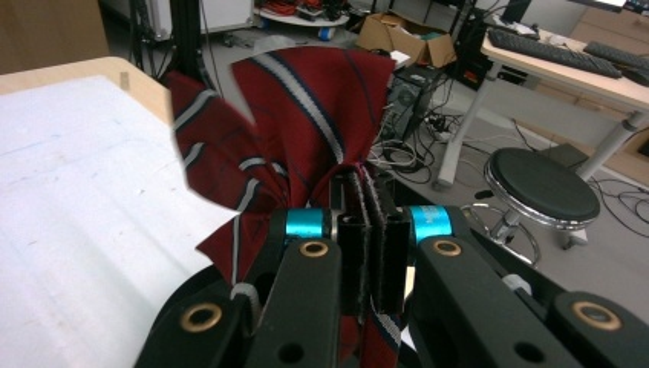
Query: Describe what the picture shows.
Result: A black robotic gripper holds a bunched-up dark red fabric with grey and navy stripes beside a white-topped table, with a round black stool, a desk with keyboards, cables and an open cardboard box in the background.
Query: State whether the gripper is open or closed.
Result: Closed, pinching fabric.
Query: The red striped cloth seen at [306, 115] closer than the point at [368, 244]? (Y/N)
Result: N
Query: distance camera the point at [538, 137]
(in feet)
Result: I'd estimate 7ft.
